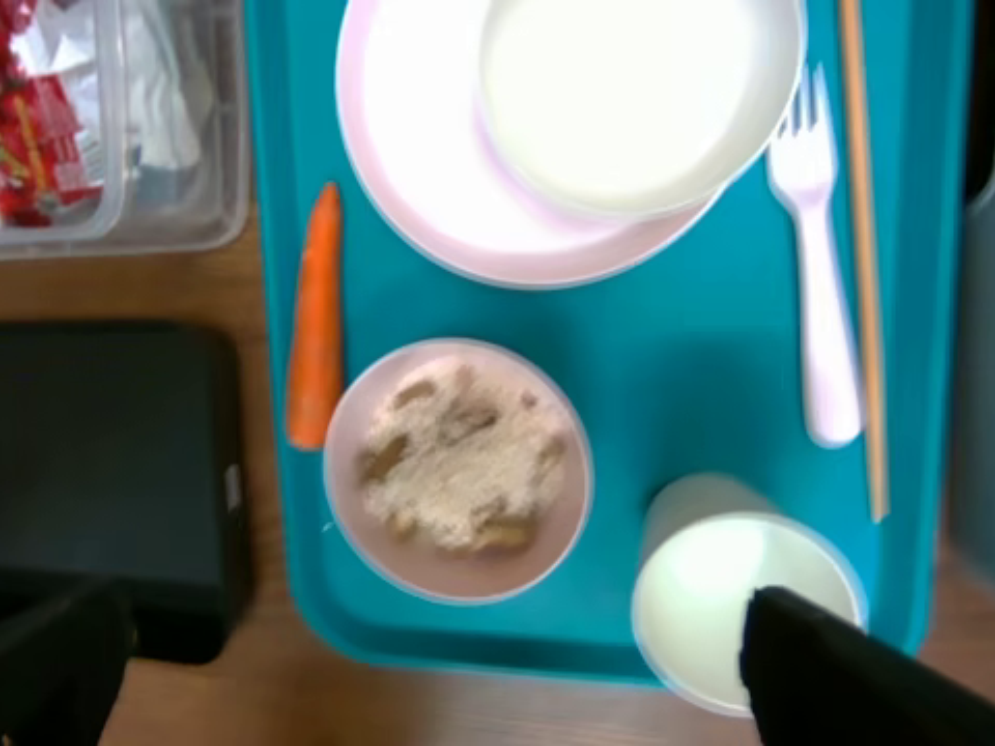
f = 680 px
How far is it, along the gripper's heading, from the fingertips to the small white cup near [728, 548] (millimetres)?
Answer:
119 millimetres.
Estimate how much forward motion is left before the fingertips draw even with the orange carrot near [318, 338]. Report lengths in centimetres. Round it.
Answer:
23 centimetres.
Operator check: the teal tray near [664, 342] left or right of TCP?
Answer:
Right.
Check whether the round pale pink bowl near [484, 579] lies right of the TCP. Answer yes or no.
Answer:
Yes.
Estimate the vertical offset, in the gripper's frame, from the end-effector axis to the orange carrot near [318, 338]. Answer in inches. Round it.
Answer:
Down: 2 inches.
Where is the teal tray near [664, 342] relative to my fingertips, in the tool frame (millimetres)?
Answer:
Right: 105 millimetres / down: 52 millimetres / forward: 216 millimetres.
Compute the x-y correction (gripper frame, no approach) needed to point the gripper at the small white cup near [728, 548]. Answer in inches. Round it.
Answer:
Right: 4 inches / down: 4 inches.
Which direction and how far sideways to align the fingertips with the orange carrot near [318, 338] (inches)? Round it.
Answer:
Left: 2 inches.
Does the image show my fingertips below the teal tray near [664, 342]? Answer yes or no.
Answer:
Yes.
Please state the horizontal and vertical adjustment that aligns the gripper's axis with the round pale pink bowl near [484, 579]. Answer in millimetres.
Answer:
Right: 22 millimetres / down: 148 millimetres.
